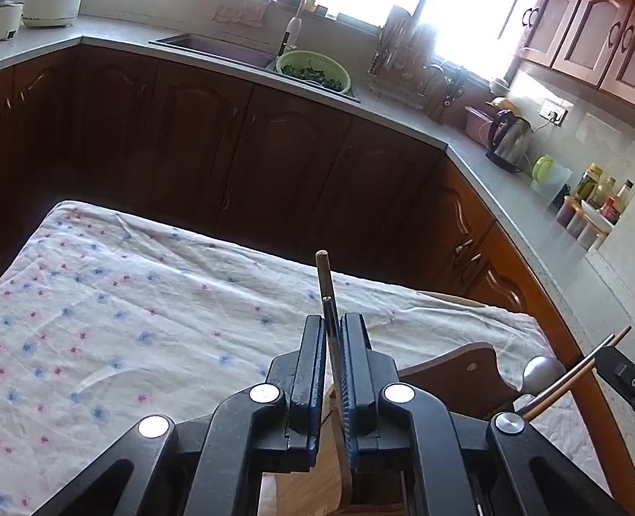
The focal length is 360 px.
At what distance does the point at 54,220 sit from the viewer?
14.44 inches

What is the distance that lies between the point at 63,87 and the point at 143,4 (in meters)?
0.713

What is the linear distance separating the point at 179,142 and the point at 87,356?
1.100m

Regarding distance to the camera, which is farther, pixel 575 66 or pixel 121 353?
pixel 575 66

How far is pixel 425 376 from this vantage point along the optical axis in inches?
7.28

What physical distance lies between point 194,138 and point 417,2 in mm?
1341

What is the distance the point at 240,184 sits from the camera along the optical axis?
131.0cm

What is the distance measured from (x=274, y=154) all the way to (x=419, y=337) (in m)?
0.970

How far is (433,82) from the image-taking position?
1412mm

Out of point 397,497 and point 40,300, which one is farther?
point 40,300

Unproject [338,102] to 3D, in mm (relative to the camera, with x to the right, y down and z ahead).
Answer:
(69, -520, 1129)

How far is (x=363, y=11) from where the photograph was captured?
150.9cm

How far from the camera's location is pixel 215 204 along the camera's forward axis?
1358 millimetres

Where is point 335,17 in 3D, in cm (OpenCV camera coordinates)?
(7.9, -111.3, 140.9)

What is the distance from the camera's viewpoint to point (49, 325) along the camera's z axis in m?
0.271

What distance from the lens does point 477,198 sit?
974mm

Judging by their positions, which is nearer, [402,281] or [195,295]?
[195,295]
